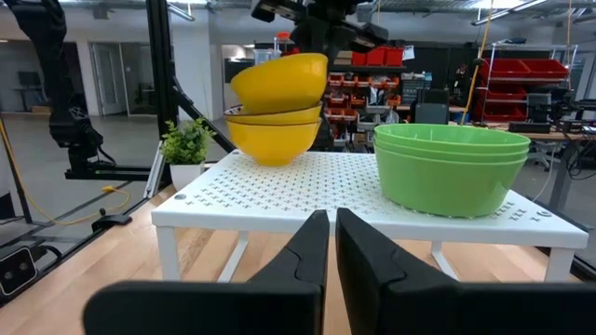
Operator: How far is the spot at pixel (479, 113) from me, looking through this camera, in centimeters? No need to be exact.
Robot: 429 cm
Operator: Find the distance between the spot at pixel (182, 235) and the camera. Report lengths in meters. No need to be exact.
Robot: 0.51 m
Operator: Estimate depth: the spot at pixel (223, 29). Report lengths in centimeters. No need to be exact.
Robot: 437 cm
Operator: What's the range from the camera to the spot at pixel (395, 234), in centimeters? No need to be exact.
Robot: 23 cm
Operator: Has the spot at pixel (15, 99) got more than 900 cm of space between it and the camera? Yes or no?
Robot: No
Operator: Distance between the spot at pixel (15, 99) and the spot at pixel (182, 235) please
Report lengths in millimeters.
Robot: 5180 mm
